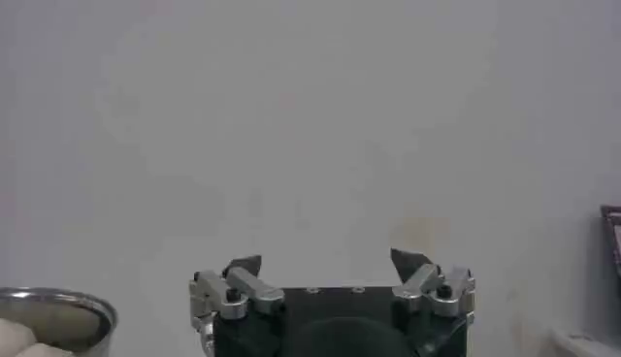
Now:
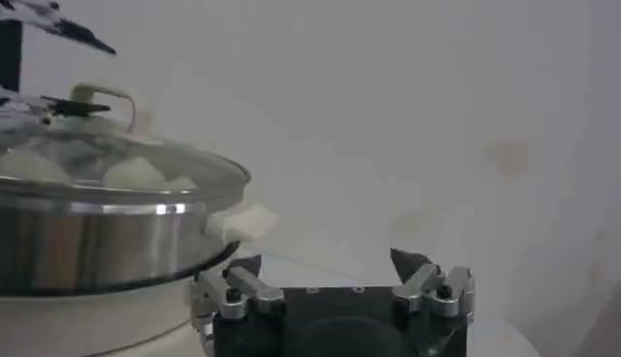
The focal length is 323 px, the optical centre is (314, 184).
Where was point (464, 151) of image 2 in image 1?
[370, 234]
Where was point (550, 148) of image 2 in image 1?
[447, 219]
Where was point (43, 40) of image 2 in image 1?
out of view
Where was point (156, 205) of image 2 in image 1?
out of view
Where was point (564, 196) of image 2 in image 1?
[471, 262]
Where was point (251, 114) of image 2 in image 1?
[157, 226]
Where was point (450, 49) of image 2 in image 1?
[338, 142]
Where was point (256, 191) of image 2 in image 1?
[171, 306]
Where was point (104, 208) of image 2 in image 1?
out of view
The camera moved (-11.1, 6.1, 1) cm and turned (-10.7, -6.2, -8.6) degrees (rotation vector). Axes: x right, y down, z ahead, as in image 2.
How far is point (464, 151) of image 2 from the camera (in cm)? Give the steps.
Same point in image 1: (370, 234)
Lens distortion: small
Corrected for the turn = (370, 234) rotated by (10.7, 6.2, 8.6) degrees = (402, 184)
Shift in x = 402 - 464 = -62 px
Pixels from centre = 402 - 314 = 88 px
Depth = (focal length · move right - pixels from centre · move ahead) / shift = (323 · (-11.1) - 88 · 1) / (-62) = (-3585.3 - 88) / (-62) = -3673.3 / (-62) = 59.2 cm
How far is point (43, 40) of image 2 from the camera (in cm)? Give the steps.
Same point in image 1: out of view, so can't triangulate
Estimated depth ≈ 68.6 cm
